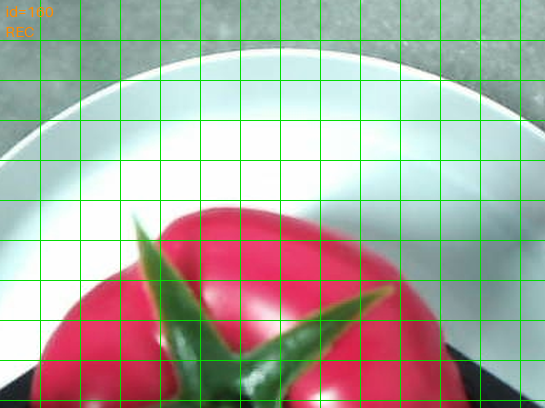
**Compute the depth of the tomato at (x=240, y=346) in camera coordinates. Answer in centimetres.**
~8.6 cm

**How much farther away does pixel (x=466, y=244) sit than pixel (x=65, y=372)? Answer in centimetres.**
~6.0 cm

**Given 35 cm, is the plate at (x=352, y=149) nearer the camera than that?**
yes

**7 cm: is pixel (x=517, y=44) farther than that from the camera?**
yes

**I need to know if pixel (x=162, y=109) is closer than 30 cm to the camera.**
yes

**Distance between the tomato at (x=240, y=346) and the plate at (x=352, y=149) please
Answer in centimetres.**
~8.0 cm

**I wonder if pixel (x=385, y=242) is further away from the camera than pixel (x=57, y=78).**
no

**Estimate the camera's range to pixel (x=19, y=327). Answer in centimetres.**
~15.8 cm

